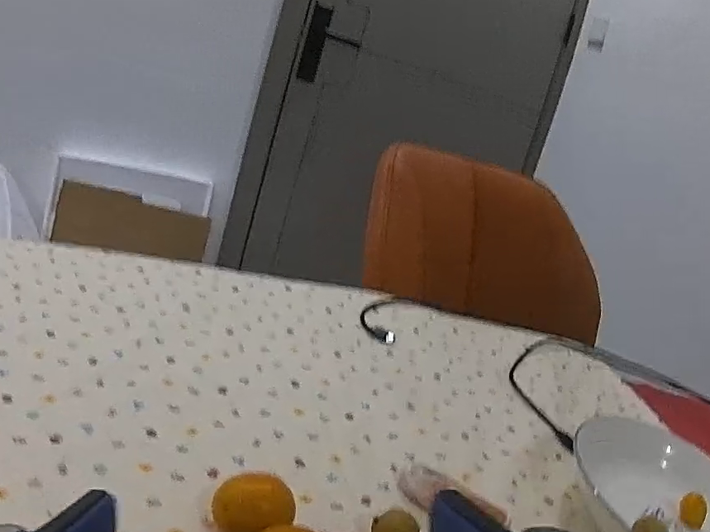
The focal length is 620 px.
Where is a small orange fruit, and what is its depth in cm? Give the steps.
Pixel: (248, 505)
Endpoints: (216, 522), (288, 486)
Apparent size = √((288 − 216)² + (522 − 486)²) = 80 px
Real size ≈ 3.7 cm
Depth = focal length × real size ÷ apparent size = 620 × 3.7 ÷ 80 = 28.7 cm
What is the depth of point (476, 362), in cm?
54.3
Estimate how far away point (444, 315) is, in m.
0.63
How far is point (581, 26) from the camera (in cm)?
148.7
